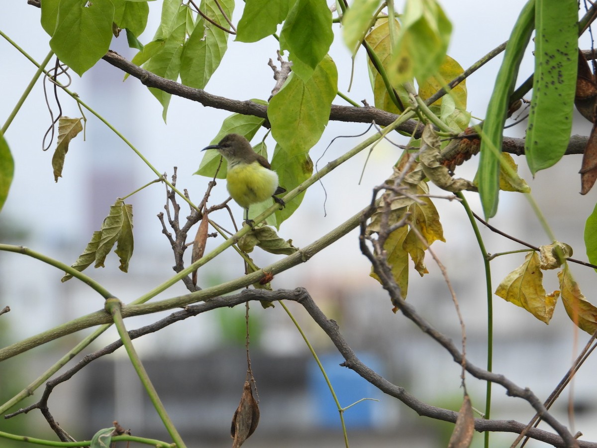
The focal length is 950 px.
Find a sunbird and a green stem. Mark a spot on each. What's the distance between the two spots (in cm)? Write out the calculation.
Sunbird: pixel (248, 173), depth ~ 78.2 cm
Green stem: pixel (274, 207), depth ~ 58.5 cm
Difference across the image ~ 4.1 cm
Depth difference = 78.2 - 58.5 = 19.7 cm
Total distance = sqrt(difference across the image**2 + depth difference**2) = sqrt(4.1**2 + 19.7**2) = 20.1 cm
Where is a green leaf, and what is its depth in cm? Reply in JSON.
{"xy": [303, 107], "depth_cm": 61.8}
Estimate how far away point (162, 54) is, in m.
0.703
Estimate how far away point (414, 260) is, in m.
0.635
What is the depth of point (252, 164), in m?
0.805
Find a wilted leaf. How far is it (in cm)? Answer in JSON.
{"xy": [424, 227], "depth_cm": 63.8}
